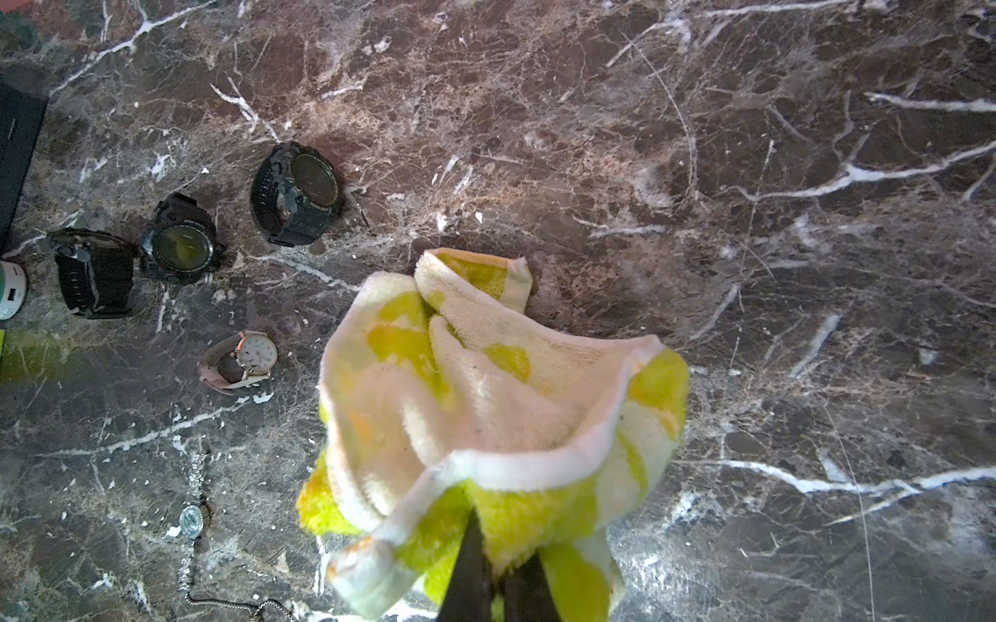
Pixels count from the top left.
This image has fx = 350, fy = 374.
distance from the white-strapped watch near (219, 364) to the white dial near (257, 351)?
The white-strapped watch near (219, 364) and the white dial near (257, 351) sit about 6.2 cm from each other.
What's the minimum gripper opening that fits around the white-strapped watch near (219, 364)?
The true width of the white-strapped watch near (219, 364) is 7.1 cm.
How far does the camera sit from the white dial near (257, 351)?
The range from the camera to the white dial near (257, 351) is 28.3 cm.
